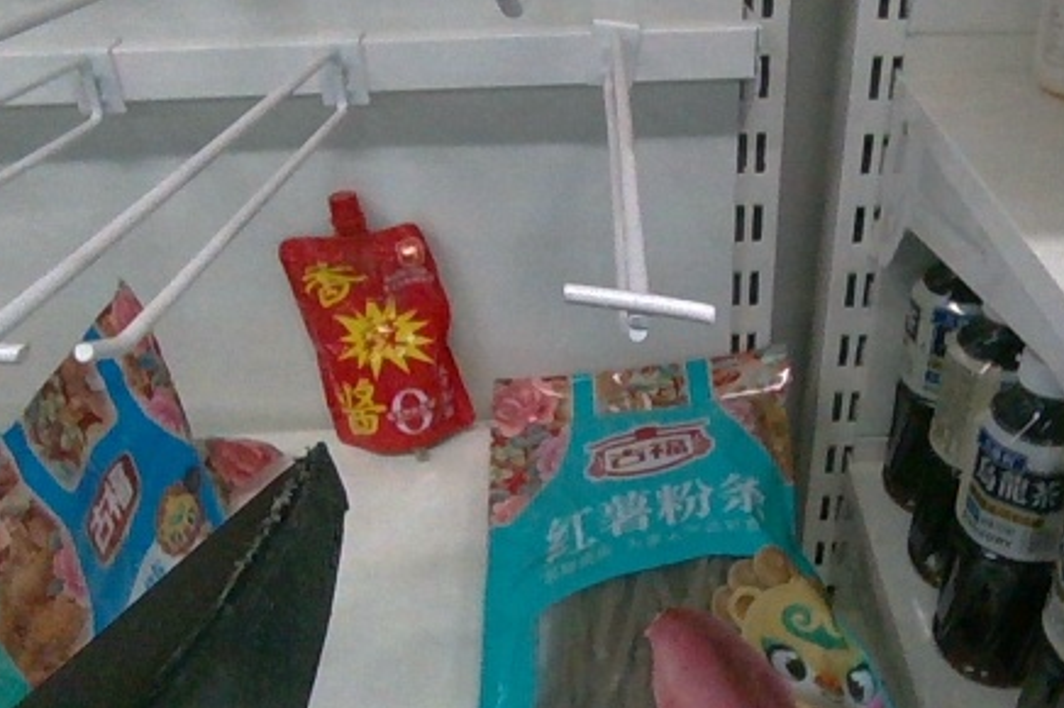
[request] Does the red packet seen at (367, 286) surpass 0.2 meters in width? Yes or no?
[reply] no
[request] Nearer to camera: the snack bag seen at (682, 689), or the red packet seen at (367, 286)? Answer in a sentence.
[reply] I'd say the snack bag.
